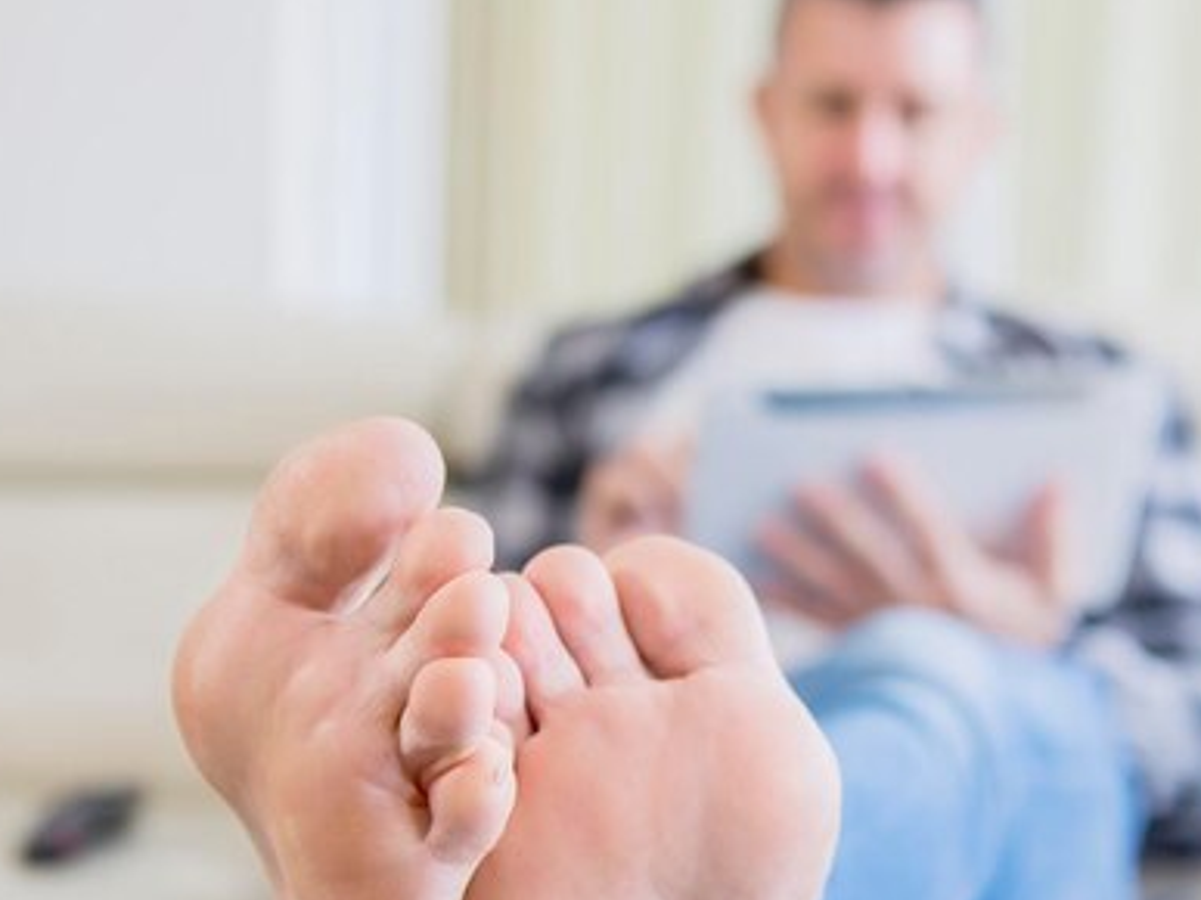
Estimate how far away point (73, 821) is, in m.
1.277
